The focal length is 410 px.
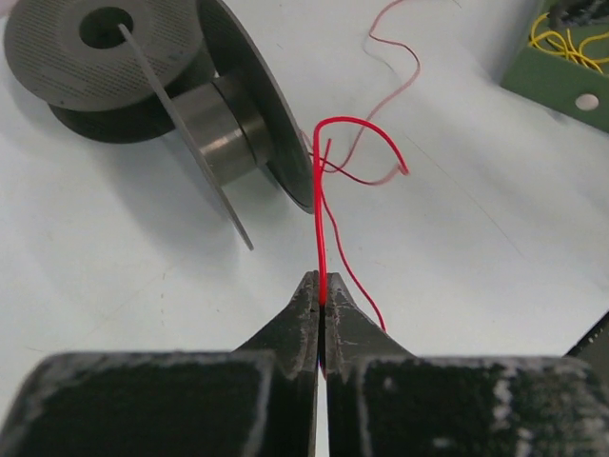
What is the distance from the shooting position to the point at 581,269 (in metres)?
0.410

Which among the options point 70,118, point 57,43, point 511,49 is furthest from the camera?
point 511,49

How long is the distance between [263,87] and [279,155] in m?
0.074

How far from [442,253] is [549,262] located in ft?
0.376

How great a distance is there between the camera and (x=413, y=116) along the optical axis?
47.0 cm

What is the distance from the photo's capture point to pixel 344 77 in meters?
0.487

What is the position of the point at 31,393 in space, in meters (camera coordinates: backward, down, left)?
(-0.034, 0.013, 0.022)

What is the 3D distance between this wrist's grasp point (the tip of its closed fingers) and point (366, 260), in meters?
0.274

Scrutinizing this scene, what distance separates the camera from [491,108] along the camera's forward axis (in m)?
0.473

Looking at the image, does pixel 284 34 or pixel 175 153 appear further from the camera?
pixel 284 34

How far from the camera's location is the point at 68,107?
0.402 metres

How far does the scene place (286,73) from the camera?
1.608 feet

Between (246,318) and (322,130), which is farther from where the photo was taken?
(322,130)

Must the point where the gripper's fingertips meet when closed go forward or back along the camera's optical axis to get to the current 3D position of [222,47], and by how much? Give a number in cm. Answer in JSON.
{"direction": "forward", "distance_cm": 18.0}

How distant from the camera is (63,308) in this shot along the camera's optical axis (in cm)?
40.6

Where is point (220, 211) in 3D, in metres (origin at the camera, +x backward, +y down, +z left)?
(-0.436, -0.017, 0.088)

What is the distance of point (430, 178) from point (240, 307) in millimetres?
244

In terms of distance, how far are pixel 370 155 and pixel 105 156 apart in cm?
29.1

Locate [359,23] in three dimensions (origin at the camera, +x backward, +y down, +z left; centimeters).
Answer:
(-51.3, -26.0, -7.0)

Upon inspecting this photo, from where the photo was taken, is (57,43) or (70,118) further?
(70,118)

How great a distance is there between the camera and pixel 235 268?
1.365 ft

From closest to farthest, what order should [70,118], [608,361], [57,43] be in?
1. [608,361]
2. [57,43]
3. [70,118]

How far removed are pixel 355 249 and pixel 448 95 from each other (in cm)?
22.4

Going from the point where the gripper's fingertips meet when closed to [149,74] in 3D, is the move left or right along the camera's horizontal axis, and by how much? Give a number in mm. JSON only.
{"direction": "left", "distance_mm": 102}

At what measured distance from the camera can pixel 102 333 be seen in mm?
398

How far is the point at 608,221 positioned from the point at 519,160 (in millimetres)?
116

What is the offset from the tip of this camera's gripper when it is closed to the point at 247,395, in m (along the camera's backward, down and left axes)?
(0.117, -0.006, 0.012)
